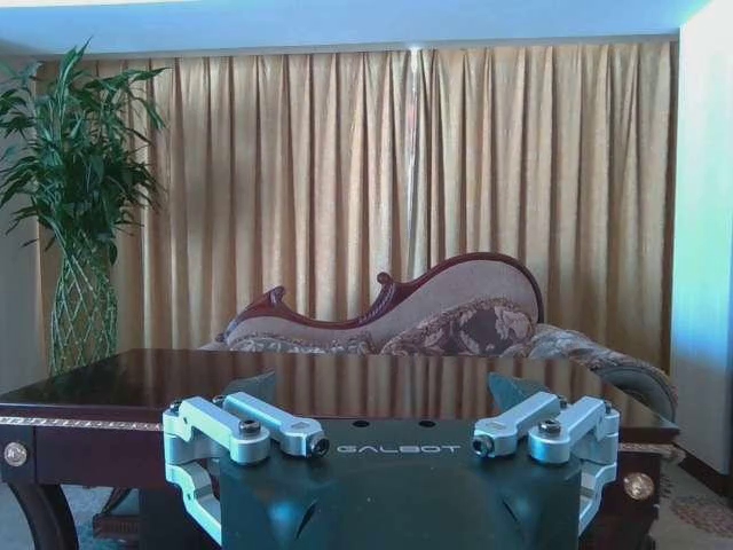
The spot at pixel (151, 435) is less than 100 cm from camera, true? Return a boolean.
true
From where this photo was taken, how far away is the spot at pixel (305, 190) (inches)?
114.6 in
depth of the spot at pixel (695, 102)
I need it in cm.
221.7 cm
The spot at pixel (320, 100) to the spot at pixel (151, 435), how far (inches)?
99.8 in
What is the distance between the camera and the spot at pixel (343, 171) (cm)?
289.8 cm
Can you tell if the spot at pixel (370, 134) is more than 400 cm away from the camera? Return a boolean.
false
